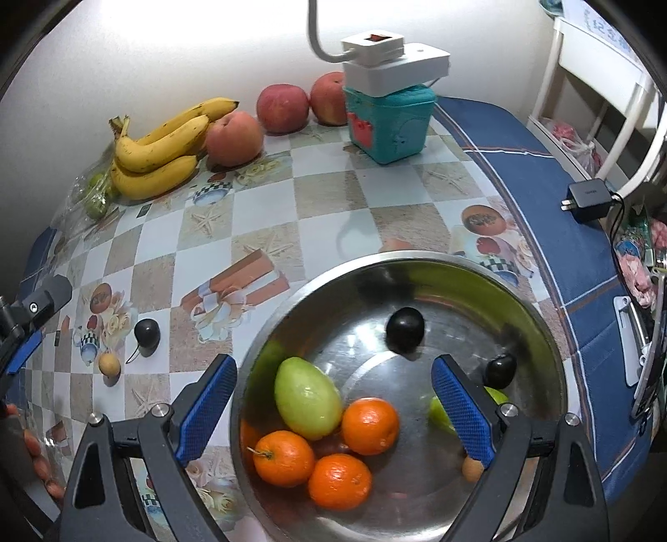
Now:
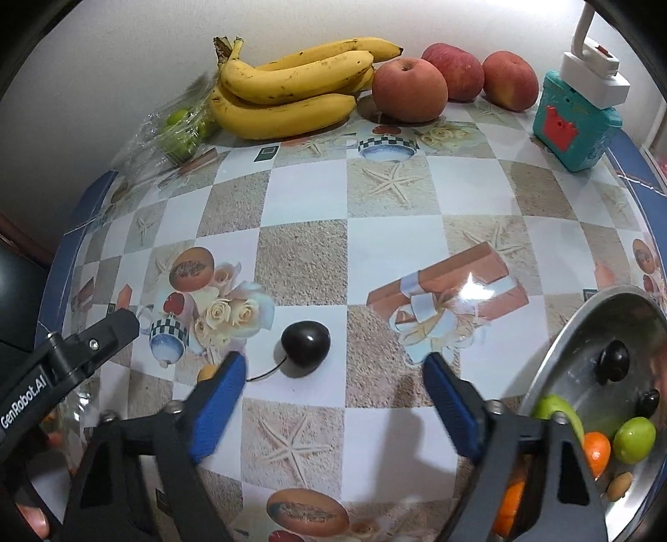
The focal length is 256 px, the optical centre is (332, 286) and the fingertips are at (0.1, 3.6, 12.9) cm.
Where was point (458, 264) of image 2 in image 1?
[236, 269]
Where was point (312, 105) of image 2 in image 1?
[167, 169]
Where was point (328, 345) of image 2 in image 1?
[159, 333]
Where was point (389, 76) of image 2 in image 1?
[210, 136]
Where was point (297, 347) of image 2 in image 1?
[140, 335]
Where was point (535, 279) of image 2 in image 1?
[298, 268]
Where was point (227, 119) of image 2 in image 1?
[121, 186]
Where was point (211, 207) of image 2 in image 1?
[112, 254]
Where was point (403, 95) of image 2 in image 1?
[220, 148]
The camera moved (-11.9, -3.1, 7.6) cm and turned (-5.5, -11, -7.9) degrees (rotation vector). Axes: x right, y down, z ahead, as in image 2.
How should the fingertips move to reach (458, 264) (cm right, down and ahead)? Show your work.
Match in image 1: (236, 269)
Lens distortion: too large to triangulate
Depth ≈ 14.8 cm
Right of the camera ≈ 8.0 cm
Down from the camera ≈ -1.4 cm
Offset = (right, down, depth) - fingertips = (8.0, -1.4, 14.8) - (0.1, 3.6, 12.9) = (7.9, -5.0, 1.9) cm
If I closed now, would that point be between the fingertips? no
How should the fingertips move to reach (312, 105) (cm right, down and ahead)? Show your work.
Match in image 1: (167, 169)
Lens distortion: too large to triangulate
Depth ≈ 19.6 cm
Right of the camera ≈ -1.9 cm
Down from the camera ≈ -17.0 cm
Offset = (right, down, depth) - fingertips = (-1.9, -17.0, 19.6) - (0.1, 3.6, 12.9) = (-2.0, -20.6, 6.7) cm
If I closed now, would that point be between the fingertips? no
